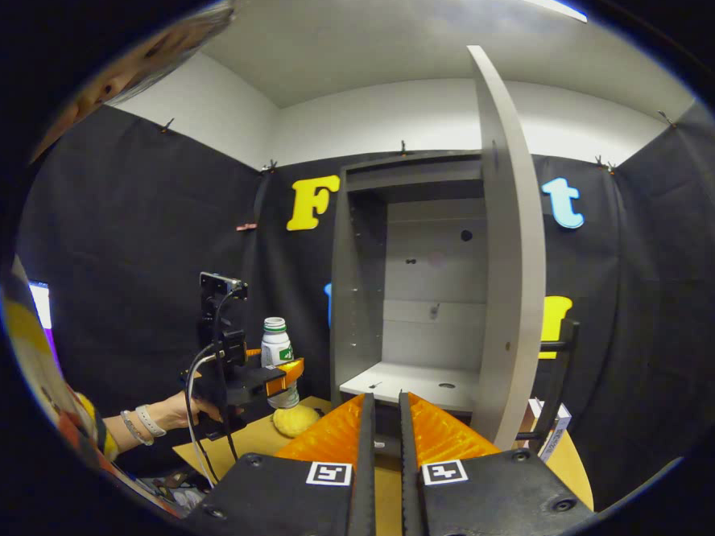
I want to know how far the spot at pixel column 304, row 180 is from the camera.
117.9cm.
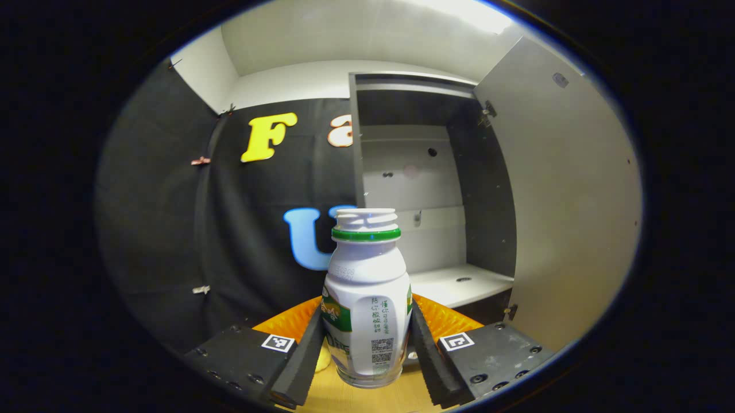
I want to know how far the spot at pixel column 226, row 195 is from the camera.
70.0cm.
